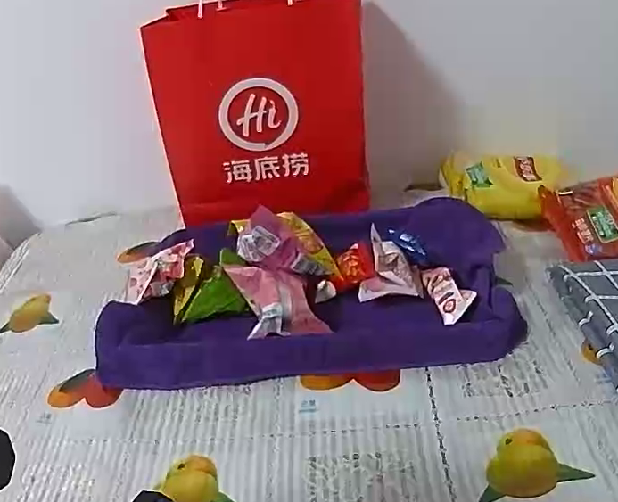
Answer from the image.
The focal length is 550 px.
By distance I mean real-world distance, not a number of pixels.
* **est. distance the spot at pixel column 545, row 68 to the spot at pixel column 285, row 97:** 35.0 centimeters
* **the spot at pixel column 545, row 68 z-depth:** 65.4 centimeters
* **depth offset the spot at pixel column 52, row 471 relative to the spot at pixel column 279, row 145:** -21.1 centimeters
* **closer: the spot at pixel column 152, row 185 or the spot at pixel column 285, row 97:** The spot at pixel column 285, row 97
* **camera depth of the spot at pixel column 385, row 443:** 38.0 centimeters
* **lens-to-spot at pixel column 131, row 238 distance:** 70.5 centimeters
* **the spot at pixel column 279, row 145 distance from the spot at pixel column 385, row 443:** 35.0 centimeters
